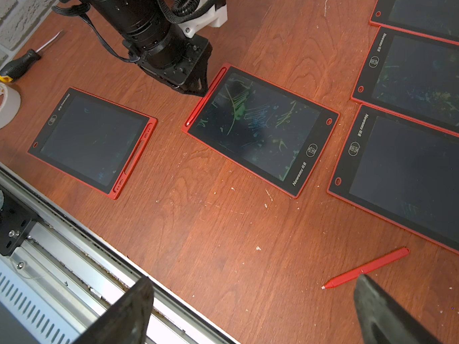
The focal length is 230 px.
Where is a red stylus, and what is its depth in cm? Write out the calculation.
Location: (400, 253)
Edge pixels: (321, 288), (408, 250)
Apparent size = sqrt((408 - 321)**2 + (288 - 250)**2) = 95 px
Actual size ~ 11.7 cm
Distance from the camera = focal length * actual size / apparent size = 230 * 11.7 / 95 = 28.3 cm
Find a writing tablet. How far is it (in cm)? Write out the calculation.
Location: (452, 189)
Edge pixels: (420, 235), (457, 137)
Apparent size = sqrt((457 - 420)**2 + (235 - 137)**2) = 105 px
Actual size ~ 14.1 cm
Distance from the camera = focal length * actual size / apparent size = 230 * 14.1 / 105 = 30.9 cm
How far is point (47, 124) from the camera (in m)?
0.42
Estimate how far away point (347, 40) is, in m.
0.38
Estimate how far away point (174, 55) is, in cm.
27.2
